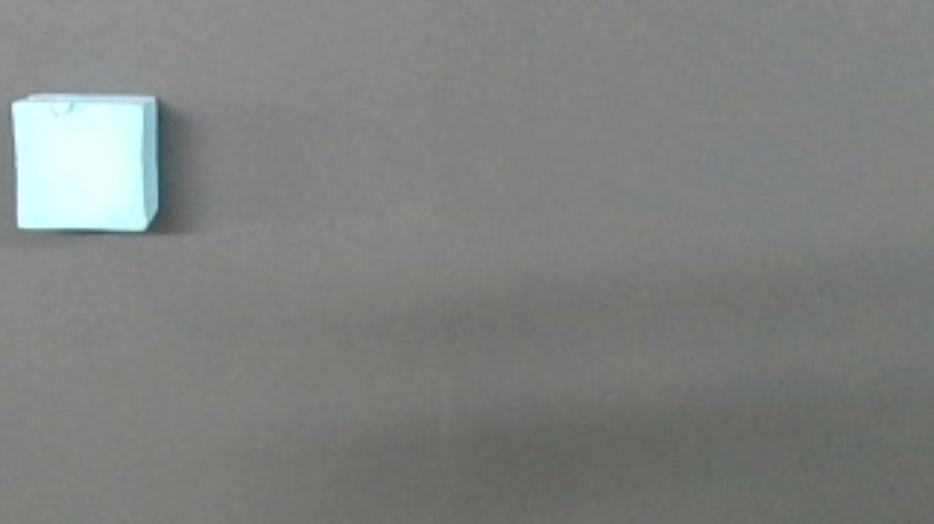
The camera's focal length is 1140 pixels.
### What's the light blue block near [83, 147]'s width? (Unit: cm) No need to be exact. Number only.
6

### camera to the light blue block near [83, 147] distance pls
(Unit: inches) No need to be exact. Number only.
21

